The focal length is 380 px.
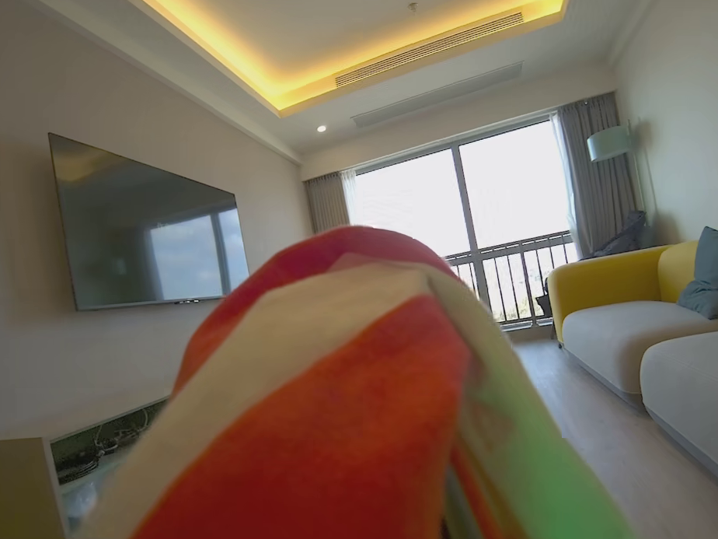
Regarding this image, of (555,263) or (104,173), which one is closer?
(104,173)

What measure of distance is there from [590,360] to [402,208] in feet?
6.953

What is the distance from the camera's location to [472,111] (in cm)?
320.1

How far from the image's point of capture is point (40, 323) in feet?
4.530

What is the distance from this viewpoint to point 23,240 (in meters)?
1.385

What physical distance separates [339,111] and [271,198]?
2.982 ft

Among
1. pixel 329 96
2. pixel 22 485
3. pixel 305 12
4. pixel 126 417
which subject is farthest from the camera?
pixel 329 96

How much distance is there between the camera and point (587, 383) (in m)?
1.992

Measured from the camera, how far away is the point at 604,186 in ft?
9.495

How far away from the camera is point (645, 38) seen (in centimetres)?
225.5

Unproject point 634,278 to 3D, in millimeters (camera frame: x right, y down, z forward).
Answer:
(1612, 50, 2207)

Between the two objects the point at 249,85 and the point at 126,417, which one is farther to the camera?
the point at 249,85

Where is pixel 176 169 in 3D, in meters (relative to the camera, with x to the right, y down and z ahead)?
(-1.047, -0.571, 2.203)

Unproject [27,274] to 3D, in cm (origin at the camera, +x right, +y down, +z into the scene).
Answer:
(-120.5, 2.0, 137.5)

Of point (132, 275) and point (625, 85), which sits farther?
point (625, 85)

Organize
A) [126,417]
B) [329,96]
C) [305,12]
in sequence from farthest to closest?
[329,96] → [305,12] → [126,417]

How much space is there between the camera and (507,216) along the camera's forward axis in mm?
3285

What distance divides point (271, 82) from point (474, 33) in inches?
58.43

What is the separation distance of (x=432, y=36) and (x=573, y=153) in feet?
4.627

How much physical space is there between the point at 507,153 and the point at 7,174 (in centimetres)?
326.5

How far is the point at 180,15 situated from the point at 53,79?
0.883m

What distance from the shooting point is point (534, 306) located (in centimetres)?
323.2

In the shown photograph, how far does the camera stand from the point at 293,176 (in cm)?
359.8
